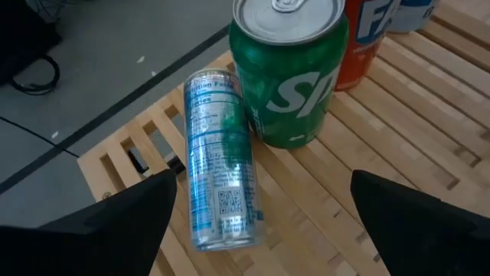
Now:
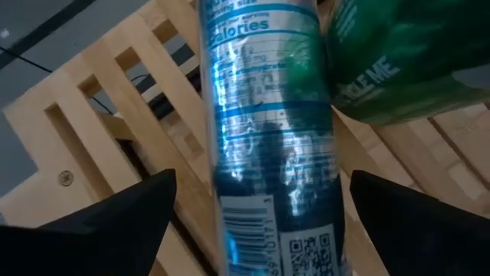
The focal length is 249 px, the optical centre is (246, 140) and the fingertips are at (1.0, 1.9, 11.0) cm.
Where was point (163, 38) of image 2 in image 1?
[170, 115]
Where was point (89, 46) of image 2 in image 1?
[129, 122]
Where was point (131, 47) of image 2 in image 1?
[151, 120]
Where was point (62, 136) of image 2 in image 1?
[108, 172]
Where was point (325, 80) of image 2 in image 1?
[244, 125]
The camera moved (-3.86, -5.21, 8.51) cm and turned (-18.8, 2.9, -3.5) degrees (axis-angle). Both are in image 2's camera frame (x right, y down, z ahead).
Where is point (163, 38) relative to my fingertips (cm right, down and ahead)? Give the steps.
In image 1: (170, 115)
Lens distortion: small
With the camera's turn undone = (170, 115) rotated by (18.8, -2.9, 3.5) degrees = (152, 19)
Parallax in y = 19 - 38 = -19 px
Pixels from centre = 19 - 140 = -121 px
Depth = (focal length × move down - pixels from centre × move ahead) / parallax = (249 × (-5.21) - (-121) × 8.51) / (-19) = (-1297.29 - (-1029.71)) / (-19) = -267.58 / (-19) = 14.1 cm
Right of the camera = (x - centre x) × depth / focal length = (163 - 246) × 14.1 / 249 = -4.7 cm
Down from the camera = (y - centre y) × depth / focal length = (38 - 140) × 14.1 / 249 = -5.8 cm
From the fingertips = (right, down, depth) - fingertips = (-4.7, -5.8, 14.1) - (1.0, 1.9, 11.0) = (-5.7, -7.7, 3.1) cm
Would the fingertips close on that exact spot? no
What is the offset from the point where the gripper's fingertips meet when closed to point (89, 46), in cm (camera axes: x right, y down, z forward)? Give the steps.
In image 1: (129, 122)
Lens distortion: small
With the camera's turn undone = (129, 122) rotated by (18.8, -2.9, 3.5) degrees = (106, 24)
Parallax in y = 24 - 46 = -22 px
Pixels from centre = 24 - 140 = -116 px
Depth = (focal length × move down - pixels from centre × move ahead) / parallax = (249 × (-5.21) - (-116) × 8.51) / (-22) = (-1297.29 - (-987.16)) / (-22) = -310.13 / (-22) = 14.1 cm
Right of the camera ≈ -9.0 cm
Down from the camera ≈ -5.4 cm
From the fingertips = (right, down, depth) - fingertips = (-9.0, -5.4, 14.1) - (1.0, 1.9, 11.0) = (-10.0, -7.3, 3.1) cm
Would the fingertips close on that exact spot? no
